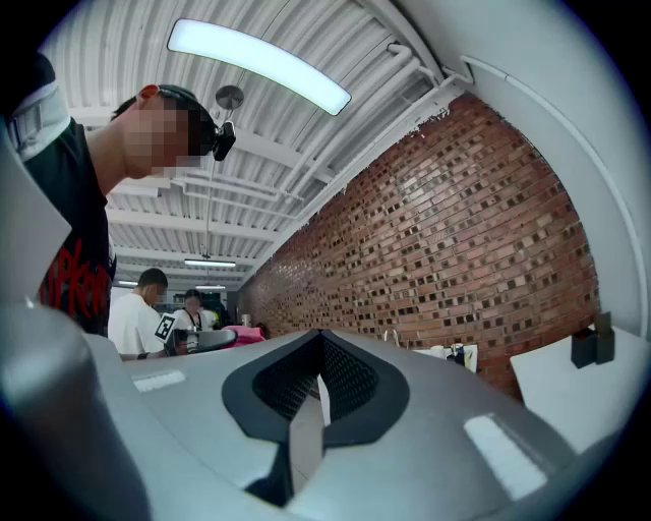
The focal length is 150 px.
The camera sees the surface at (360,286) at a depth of 136 cm.
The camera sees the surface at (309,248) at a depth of 207 cm.
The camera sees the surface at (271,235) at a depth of 311 cm.
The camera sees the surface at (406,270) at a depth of 106 cm.
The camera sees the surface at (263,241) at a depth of 349 cm.
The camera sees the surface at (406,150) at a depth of 108 cm.
